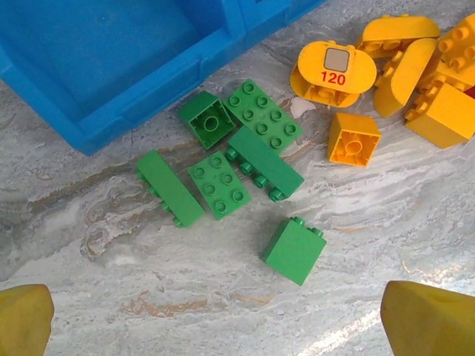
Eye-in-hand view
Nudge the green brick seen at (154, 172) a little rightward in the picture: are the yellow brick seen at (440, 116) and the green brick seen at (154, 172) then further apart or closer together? Closer together.
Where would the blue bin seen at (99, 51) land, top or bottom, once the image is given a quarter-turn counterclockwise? Bottom.
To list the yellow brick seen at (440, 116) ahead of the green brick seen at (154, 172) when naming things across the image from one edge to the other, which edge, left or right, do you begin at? Right.
